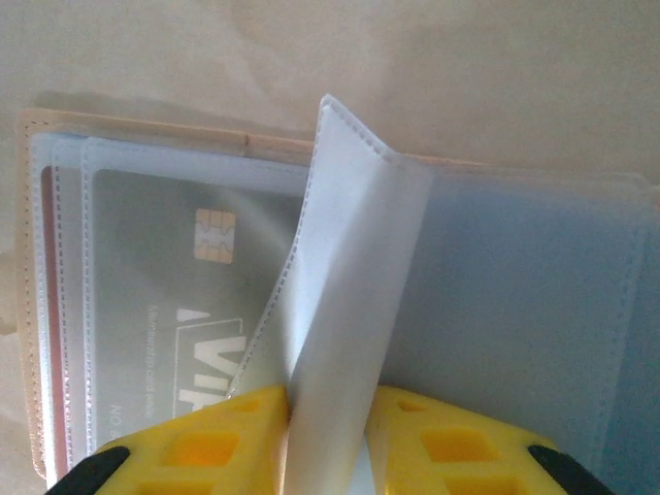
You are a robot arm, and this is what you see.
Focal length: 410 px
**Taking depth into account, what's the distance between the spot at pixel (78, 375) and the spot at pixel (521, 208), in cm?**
They're about 10.8 cm apart.

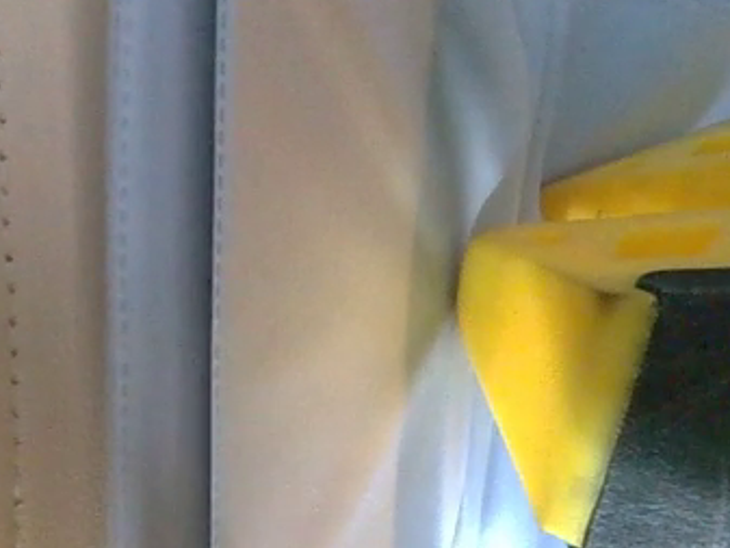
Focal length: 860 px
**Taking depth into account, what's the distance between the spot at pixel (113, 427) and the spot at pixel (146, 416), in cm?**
They're about 0.4 cm apart.

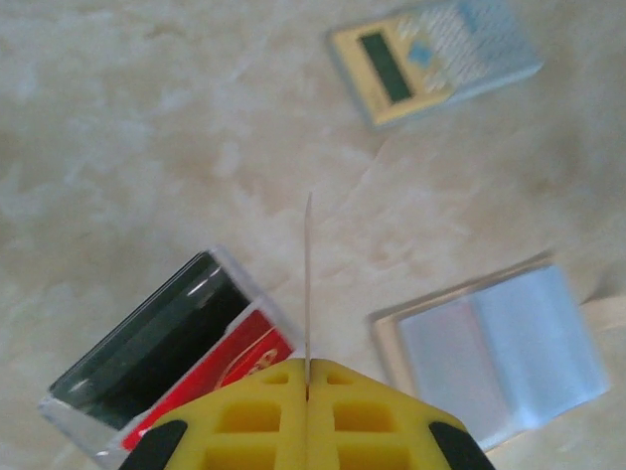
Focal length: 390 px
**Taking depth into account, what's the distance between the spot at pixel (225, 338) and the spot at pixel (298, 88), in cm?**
They're about 19.0 cm apart.

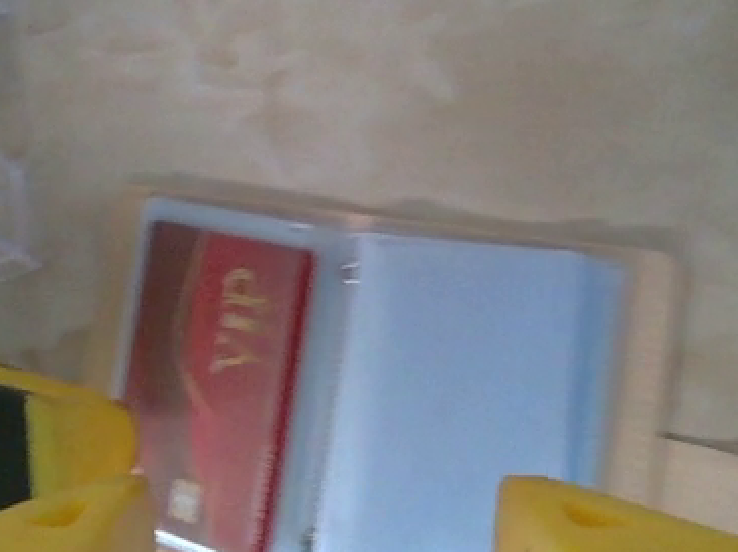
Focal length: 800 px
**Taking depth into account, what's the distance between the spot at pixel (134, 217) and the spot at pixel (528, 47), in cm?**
They're about 12.8 cm apart.

